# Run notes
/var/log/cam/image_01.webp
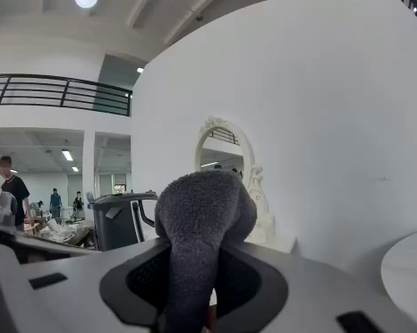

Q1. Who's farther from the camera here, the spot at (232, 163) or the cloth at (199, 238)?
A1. The spot at (232, 163), it's more distant.

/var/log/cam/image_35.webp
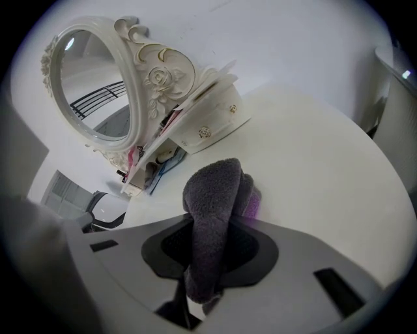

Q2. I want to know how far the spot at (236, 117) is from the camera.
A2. I'd say 17.3 cm.

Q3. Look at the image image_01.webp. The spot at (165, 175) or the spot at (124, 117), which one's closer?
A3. That would be the spot at (165, 175).

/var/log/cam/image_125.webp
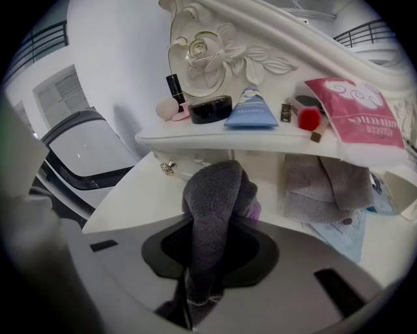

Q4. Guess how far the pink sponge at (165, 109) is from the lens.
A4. Roughly 14.6 cm from the viewpoint.

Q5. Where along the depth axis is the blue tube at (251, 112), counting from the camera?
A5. Approximately 6.8 cm.

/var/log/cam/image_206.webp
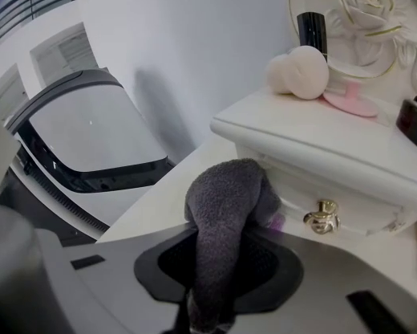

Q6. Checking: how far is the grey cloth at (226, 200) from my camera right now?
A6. Somewhere near 8.5 cm.

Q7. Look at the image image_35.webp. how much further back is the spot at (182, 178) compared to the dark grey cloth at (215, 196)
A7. Close to 14.9 cm.

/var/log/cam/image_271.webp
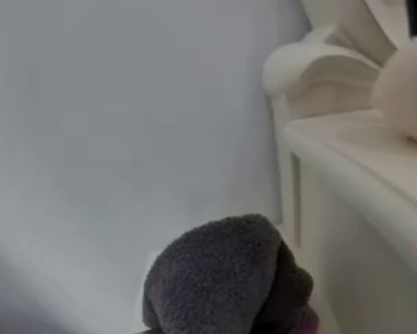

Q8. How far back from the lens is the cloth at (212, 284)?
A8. The depth is 7.7 cm.

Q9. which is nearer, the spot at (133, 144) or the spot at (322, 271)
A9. Closer: the spot at (322, 271)

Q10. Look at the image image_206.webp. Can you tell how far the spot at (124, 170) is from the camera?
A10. Depth: 30.8 cm.

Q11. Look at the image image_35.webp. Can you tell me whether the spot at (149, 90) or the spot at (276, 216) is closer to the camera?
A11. The nearer one is the spot at (276, 216).

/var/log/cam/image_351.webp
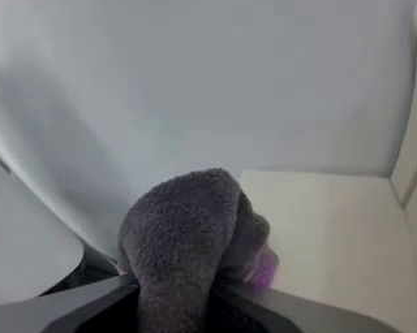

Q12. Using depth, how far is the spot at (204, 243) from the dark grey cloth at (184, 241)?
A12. approx 0.9 cm

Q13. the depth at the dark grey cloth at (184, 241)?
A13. About 8.3 cm.

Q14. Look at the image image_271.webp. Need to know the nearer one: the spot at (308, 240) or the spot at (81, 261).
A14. The spot at (308, 240).

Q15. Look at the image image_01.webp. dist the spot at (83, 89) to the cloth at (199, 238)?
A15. Roughly 407.1 cm.

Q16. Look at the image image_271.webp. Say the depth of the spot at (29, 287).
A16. Roughly 19.6 cm from the viewpoint.

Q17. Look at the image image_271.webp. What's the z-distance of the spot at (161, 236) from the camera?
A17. Estimated at 18.0 cm.

